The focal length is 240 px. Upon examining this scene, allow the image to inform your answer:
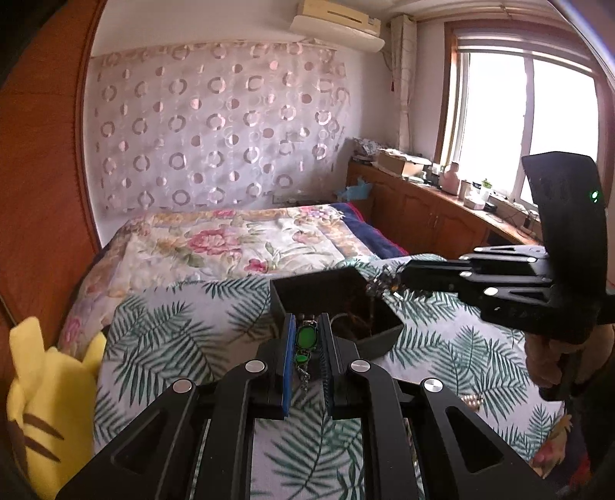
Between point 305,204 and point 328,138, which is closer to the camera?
point 328,138

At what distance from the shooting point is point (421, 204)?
149.1cm

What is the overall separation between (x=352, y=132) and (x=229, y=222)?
1.561 m

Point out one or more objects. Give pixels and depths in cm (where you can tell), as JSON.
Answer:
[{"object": "black box", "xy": [375, 340], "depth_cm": 23.9}, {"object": "bed", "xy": [162, 339], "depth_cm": 25.9}, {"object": "green pendant necklace", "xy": [306, 339]}]

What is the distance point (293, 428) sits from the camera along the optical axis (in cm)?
19.2

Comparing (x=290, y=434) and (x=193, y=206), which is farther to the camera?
(x=193, y=206)

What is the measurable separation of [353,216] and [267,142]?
1033mm

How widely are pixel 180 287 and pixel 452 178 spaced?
1.760 m

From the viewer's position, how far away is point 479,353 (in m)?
0.274

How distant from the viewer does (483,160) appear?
1379mm

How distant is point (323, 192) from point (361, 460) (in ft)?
7.356

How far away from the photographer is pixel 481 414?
0.189 m

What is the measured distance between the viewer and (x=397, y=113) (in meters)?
1.776

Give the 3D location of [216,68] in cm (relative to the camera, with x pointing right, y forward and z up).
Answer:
(-71.6, 129.8, 152.2)

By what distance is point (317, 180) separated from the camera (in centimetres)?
214.9

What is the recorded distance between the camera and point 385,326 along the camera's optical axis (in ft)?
0.913

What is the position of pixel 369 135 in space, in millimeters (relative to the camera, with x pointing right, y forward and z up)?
(624, 2089, 1274)

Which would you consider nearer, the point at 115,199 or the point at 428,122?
the point at 115,199
